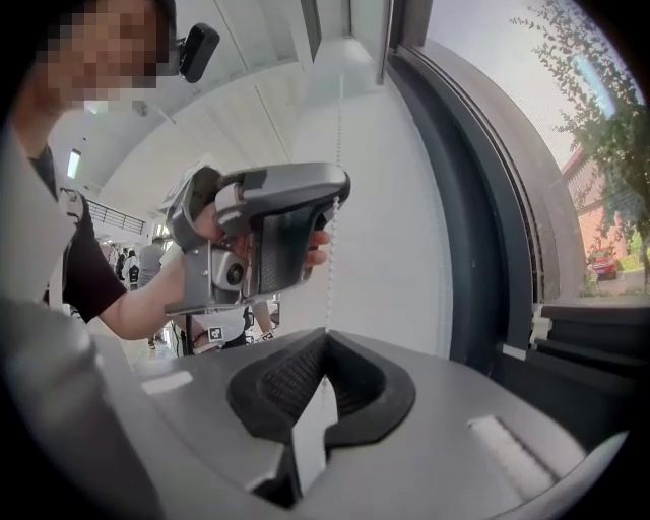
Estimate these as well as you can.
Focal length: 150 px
How far from the camera would you say pixel 304,376 is?
Answer:
~63 mm
Depth reading at pixel 320,375?
Answer:
~76 mm
Depth check: which is nearer the camera, pixel 260,226 or pixel 294,116?
Answer:
pixel 260,226
what depth is pixel 309,178 at
Answer:
~114 mm
Camera-to-pixel 317,174 range?
Answer:
~115 mm
Let me know the depth of pixel 311,350.
Answer:
~68 mm
